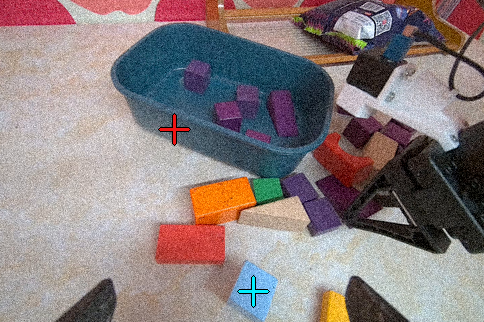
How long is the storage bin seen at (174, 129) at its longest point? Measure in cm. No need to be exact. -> 24 centimetres
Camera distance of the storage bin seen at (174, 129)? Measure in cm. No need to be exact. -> 25 centimetres
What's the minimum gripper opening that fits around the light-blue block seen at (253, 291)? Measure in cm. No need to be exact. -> 3 centimetres
